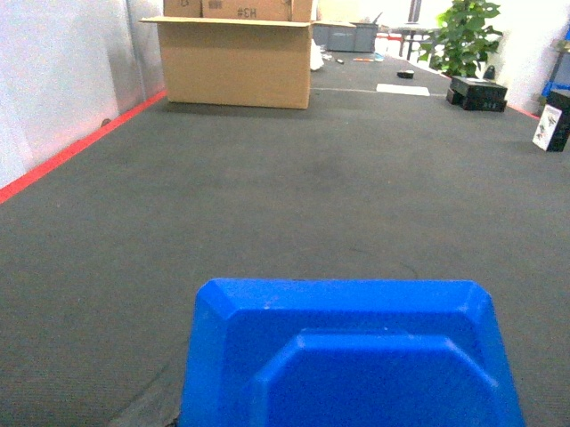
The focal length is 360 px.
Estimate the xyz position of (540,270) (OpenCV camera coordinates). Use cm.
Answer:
(32.4, 6.4, 46.9)

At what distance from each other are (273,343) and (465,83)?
4.581 feet

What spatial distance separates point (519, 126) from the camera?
3.600 ft

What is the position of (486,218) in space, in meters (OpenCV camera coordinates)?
(0.316, -0.007, 0.586)

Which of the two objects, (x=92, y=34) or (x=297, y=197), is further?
(x=92, y=34)

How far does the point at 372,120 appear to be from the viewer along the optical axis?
3.558ft

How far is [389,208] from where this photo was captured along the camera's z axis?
1.985ft

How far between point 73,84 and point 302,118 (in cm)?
58.8

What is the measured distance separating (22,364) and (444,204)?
614mm

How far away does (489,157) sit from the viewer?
0.844 meters

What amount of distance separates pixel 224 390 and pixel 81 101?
0.985 metres

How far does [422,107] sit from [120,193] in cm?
105.6

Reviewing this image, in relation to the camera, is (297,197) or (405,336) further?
(297,197)

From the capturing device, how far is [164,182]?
0.665m

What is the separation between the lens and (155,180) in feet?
2.216

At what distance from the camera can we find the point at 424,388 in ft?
0.198

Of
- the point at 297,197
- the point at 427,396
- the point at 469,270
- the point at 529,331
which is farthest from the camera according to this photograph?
the point at 297,197

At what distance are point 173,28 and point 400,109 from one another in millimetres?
757

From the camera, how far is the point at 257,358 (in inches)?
2.81

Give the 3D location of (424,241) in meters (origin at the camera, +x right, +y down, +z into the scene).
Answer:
(0.189, 0.028, 0.519)

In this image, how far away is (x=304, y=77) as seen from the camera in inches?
42.98

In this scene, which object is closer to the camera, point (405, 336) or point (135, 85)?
point (405, 336)

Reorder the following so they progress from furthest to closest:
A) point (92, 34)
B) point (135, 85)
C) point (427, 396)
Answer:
point (135, 85) > point (92, 34) > point (427, 396)
